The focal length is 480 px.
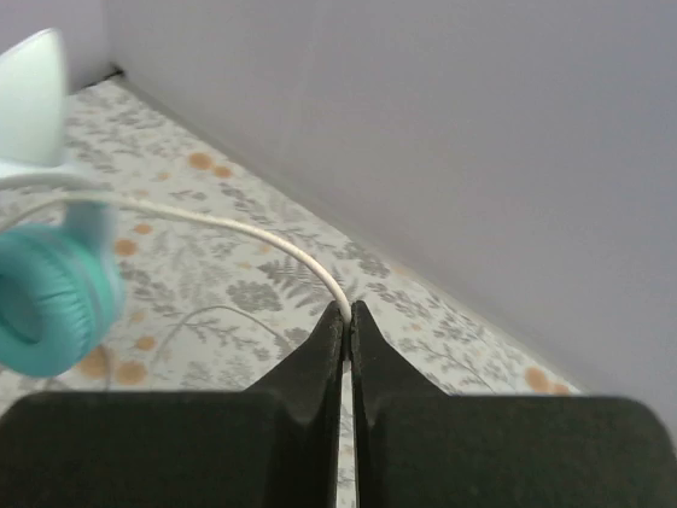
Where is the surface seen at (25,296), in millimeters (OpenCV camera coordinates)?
(-155, 21, 238)

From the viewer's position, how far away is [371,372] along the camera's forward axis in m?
0.09

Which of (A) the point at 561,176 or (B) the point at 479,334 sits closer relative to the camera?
(A) the point at 561,176

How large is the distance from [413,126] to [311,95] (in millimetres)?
159

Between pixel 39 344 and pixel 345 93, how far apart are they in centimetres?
50.5

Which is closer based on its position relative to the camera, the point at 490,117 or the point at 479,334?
the point at 490,117

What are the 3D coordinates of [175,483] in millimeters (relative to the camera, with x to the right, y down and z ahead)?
(-10, 15, 30)

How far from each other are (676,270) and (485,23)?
362mm

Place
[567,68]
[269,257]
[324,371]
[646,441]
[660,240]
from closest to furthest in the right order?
1. [646,441]
2. [324,371]
3. [567,68]
4. [660,240]
5. [269,257]

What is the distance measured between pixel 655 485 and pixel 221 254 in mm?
661

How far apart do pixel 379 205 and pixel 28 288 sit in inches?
21.48

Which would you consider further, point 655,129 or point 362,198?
point 362,198

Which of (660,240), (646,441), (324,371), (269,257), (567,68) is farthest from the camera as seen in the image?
(269,257)

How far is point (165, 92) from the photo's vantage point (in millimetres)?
829

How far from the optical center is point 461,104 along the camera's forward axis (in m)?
0.57

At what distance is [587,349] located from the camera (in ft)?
2.21

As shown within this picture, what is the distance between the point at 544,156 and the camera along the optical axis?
54.8cm

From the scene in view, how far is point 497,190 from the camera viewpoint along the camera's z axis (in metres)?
0.60

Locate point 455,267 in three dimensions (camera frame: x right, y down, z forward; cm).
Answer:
(17.8, 2.0, 71.5)

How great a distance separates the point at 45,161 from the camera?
17.0cm

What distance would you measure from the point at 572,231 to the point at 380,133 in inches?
11.04

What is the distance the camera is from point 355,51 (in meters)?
0.60

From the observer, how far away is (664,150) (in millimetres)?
478
